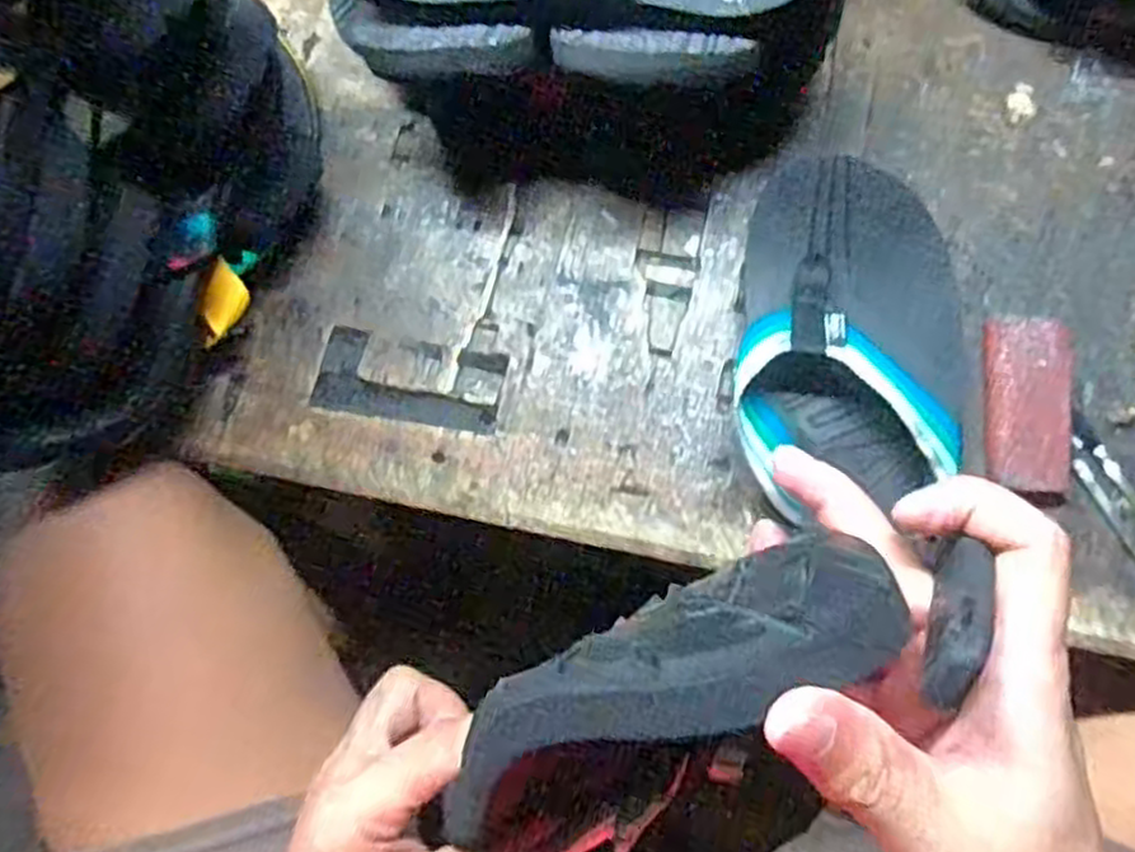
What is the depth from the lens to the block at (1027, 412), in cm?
43.1
